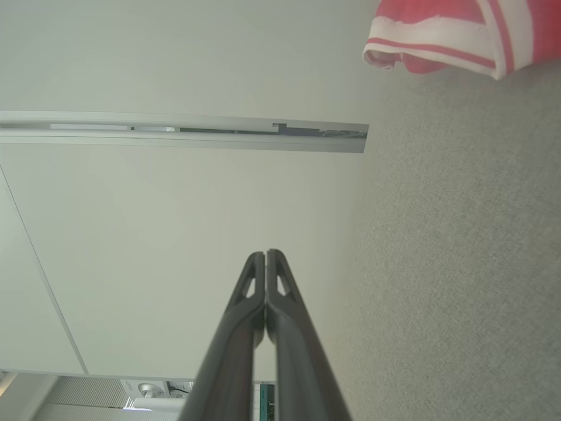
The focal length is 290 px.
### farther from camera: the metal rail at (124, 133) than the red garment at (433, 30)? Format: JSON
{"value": true}

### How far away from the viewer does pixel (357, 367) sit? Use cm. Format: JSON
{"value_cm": 39.2}

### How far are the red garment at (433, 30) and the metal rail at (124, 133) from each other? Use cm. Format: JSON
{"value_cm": 74.8}

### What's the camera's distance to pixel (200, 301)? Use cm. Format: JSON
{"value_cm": 96.6}

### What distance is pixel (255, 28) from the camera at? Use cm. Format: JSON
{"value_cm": 65.6}

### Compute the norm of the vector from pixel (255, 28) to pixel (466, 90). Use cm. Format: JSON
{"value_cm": 57.0}

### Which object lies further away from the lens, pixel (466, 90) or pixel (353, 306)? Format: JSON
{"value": "pixel (353, 306)"}

